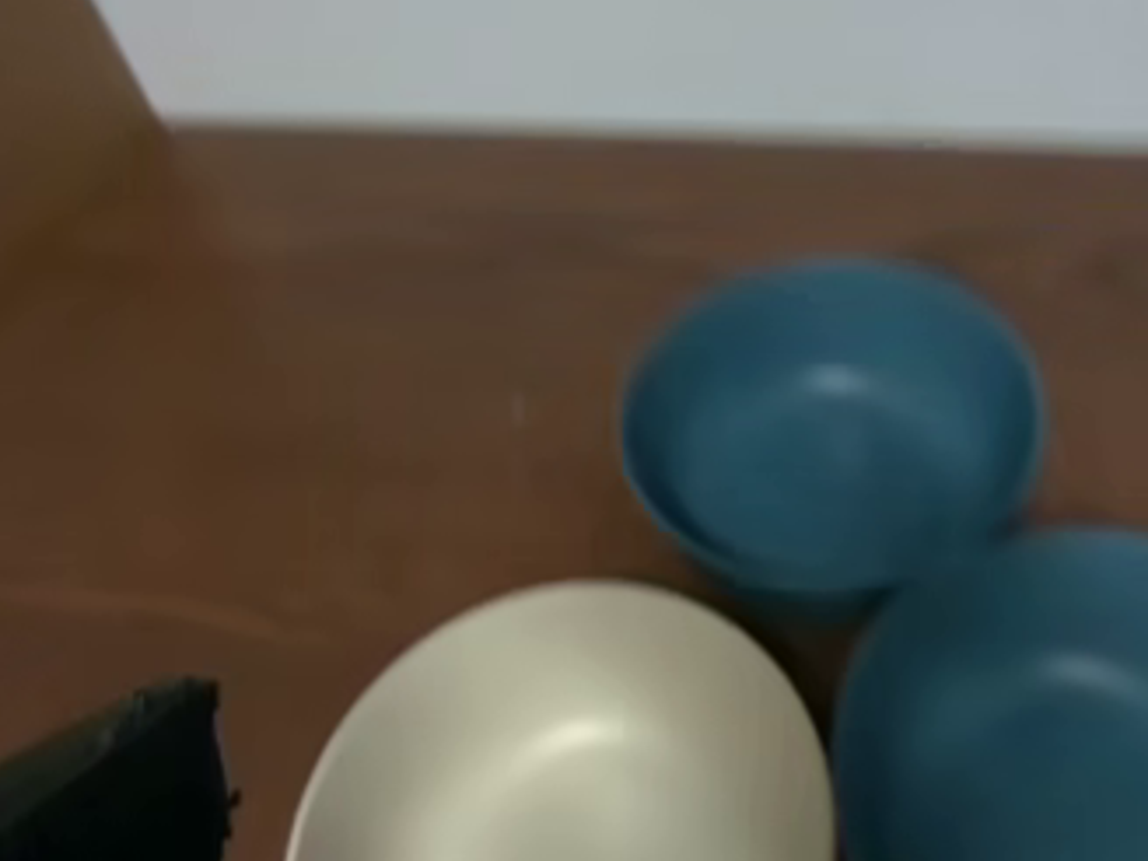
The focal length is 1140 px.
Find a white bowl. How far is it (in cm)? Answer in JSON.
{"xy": [568, 789], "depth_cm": 41.4}
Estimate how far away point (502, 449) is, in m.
0.53
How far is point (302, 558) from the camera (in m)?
0.50
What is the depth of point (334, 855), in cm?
35.9
